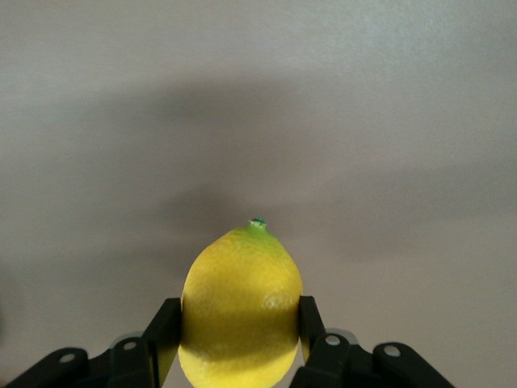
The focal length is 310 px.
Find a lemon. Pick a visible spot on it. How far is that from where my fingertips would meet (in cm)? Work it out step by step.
Where the fingertips would meet: at (239, 309), depth ≈ 16.4 cm
Lemon: at (243, 283), depth ≈ 13.1 cm
Forward = object depth - fingertip depth = 13.1 - 16.4 = -3.3 cm
Right of the fingertips ≈ 0.4 cm
Down from the fingertips ≈ -2.3 cm
Straight-line distance = sqrt(forward^2 + right^2 + down^2) = sqrt((-3.3)^2 + 0.4^2 + (-2.3)^2) = 4.0 cm
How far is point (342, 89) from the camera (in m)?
0.231
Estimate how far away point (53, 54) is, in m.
0.239
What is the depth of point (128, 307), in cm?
33.2
